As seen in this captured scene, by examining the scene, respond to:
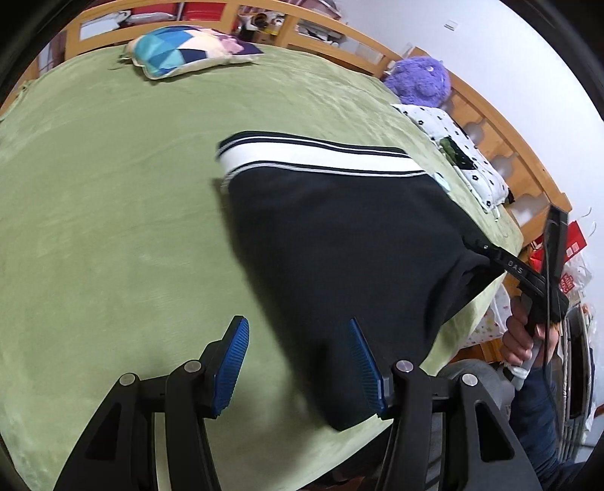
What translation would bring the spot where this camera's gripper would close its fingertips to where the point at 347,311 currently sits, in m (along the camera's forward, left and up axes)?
(0.048, -0.039, -0.003)

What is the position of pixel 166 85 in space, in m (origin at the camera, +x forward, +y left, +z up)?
(0.314, 0.275, 0.366)

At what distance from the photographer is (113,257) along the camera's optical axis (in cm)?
16.2

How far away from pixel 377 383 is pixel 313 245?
0.452 feet

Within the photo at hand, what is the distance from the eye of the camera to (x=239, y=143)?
0.21m

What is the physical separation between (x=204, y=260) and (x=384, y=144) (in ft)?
1.70

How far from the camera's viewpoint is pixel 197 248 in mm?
201

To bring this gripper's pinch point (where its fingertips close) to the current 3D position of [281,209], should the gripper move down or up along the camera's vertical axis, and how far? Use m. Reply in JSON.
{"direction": "up", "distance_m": 0.081}

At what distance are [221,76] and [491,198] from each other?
98.8 centimetres

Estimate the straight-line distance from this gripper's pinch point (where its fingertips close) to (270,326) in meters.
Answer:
0.07

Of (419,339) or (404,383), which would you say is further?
(419,339)

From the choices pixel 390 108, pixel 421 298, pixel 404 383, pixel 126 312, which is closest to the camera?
pixel 404 383

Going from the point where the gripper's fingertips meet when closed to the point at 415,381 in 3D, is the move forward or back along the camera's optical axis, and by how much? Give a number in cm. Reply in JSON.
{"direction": "back", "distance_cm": 6.6}

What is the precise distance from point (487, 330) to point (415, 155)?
0.64 meters

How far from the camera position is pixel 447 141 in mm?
748

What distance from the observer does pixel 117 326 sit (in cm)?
14.0

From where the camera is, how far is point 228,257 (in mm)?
210

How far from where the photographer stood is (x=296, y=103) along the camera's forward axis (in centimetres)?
43.2

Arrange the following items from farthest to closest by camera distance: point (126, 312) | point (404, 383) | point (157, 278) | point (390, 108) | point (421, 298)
point (390, 108) > point (421, 298) > point (157, 278) > point (126, 312) > point (404, 383)

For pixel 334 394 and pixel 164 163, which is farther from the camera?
pixel 164 163

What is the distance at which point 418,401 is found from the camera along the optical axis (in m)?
0.06

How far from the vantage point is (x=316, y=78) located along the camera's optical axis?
601 mm

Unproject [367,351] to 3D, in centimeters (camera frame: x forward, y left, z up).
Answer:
(8.4, -2.7, -3.5)

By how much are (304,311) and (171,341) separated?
10.9cm

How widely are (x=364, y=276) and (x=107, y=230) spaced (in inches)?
9.86

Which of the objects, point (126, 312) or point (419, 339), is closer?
point (126, 312)

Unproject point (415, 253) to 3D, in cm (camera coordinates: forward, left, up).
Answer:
(22.8, -12.4, 1.0)
